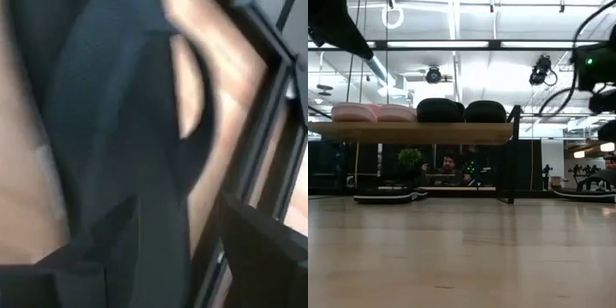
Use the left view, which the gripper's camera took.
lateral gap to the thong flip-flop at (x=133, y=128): 2.8 centimeters left
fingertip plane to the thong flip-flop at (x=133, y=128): 10.5 centimeters
